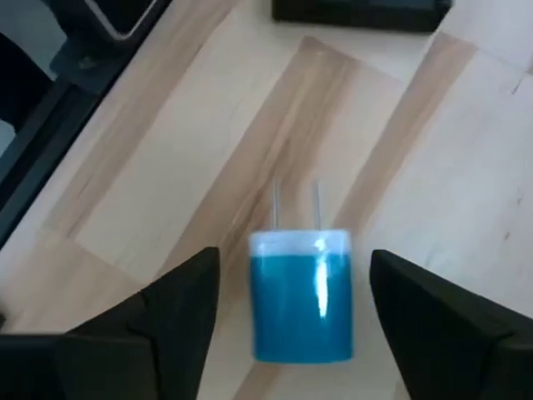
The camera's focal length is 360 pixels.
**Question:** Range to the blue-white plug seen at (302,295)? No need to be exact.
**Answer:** about 9 cm

